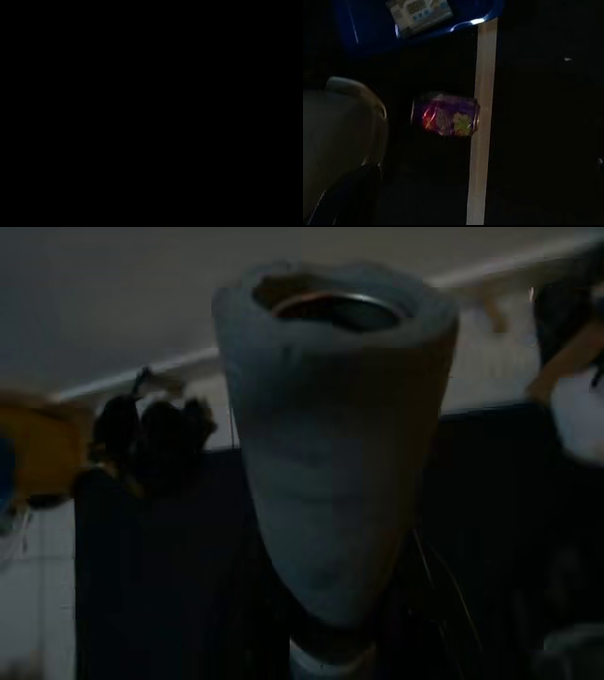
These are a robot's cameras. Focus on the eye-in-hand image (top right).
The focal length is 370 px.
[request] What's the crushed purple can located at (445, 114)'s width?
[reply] about 6.5 cm
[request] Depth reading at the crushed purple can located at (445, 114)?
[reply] about 56.7 cm
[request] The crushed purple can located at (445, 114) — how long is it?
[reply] about 10.3 cm
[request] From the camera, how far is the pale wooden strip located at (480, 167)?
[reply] about 62.7 cm
